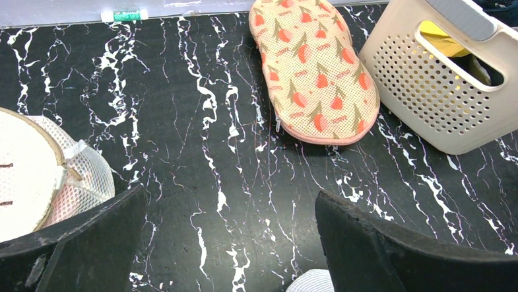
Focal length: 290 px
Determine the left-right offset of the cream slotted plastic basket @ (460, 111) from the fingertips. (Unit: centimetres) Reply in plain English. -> The TCP must translate sideways to align with the cream slotted plastic basket @ (460, 111), by 30.5 centimetres to the right.
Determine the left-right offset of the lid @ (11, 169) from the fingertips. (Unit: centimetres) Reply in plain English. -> The TCP must translate sideways to align with the lid @ (11, 169), by 21.8 centimetres to the left.
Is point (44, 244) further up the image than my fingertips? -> No.
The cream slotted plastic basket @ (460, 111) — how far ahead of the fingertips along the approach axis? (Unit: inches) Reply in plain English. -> Projected onto the approach axis, the distance from the fingertips to the cream slotted plastic basket @ (460, 111) comes to 8.4 inches.
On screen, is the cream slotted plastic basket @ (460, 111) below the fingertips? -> No.
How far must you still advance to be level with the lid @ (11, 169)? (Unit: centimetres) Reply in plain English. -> In the gripper's forward direction, the gap from the tips to the lid @ (11, 169) measures 8.9 centimetres.
